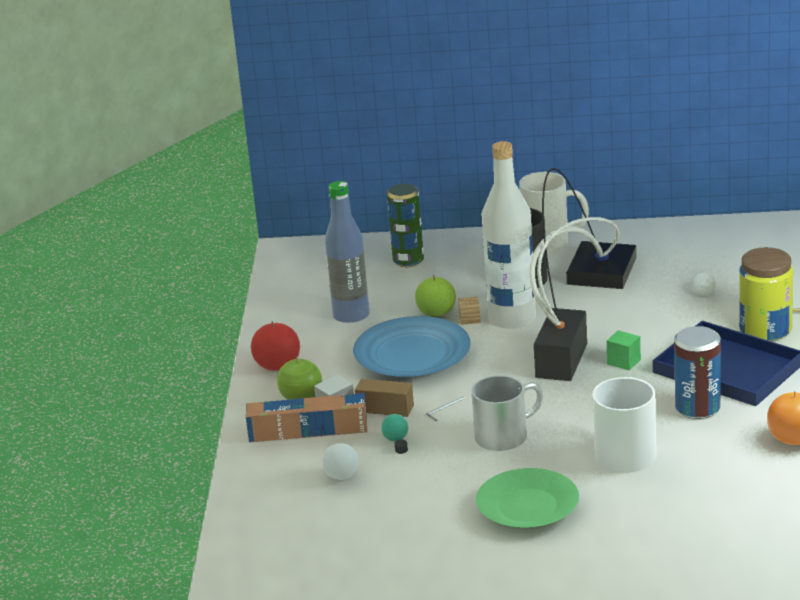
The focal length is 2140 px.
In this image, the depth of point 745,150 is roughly 3.68 meters.
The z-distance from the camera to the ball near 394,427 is 3.09 meters.
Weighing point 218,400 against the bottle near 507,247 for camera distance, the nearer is the bottle near 507,247.
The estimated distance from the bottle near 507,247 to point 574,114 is 0.45 meters.
